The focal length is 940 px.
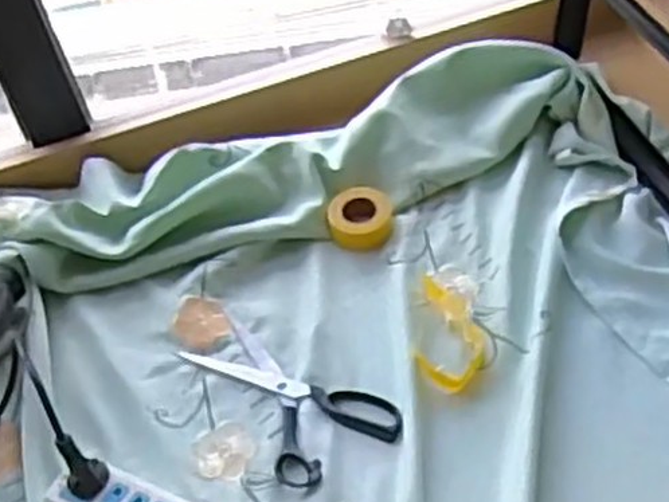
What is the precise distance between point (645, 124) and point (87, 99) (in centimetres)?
63.8

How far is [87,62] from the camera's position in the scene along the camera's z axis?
110.3cm

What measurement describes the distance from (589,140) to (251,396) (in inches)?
18.03

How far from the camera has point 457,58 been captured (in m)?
1.076

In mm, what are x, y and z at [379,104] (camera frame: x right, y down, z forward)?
(51, -166, 1073)

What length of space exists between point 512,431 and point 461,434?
45mm

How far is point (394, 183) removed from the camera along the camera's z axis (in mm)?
1024

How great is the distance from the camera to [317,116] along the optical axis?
1.244 m

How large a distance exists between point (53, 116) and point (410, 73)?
0.413m

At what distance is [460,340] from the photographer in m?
0.873

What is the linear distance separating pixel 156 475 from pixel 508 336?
0.348m

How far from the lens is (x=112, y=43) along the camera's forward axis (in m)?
1.110

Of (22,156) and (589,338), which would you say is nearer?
(589,338)

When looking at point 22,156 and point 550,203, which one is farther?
point 22,156

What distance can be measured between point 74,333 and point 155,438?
166mm

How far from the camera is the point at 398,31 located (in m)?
1.141

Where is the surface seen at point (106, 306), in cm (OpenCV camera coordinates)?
(-23.5, 5.8, 98.5)

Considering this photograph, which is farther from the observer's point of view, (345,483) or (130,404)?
(130,404)

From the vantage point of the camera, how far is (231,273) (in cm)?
99.5

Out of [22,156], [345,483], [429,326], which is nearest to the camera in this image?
[345,483]

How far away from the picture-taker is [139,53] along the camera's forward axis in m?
1.134

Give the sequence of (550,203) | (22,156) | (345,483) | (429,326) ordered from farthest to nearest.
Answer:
(22,156) > (550,203) > (429,326) > (345,483)

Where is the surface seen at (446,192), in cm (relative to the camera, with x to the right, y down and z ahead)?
(12.3, -6.4, 103.0)
